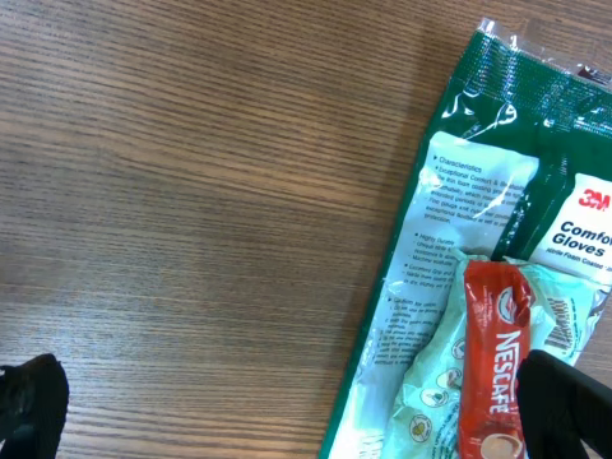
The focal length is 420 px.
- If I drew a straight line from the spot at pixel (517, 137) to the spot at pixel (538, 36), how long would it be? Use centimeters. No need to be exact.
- 4 centimeters.
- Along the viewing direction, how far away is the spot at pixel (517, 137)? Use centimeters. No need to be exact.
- 18 centimeters.
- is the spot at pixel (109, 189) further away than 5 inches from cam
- Yep.
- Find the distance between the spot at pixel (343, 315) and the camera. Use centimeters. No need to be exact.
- 21 centimeters.
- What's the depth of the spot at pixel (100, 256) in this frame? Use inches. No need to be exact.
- 7 inches.
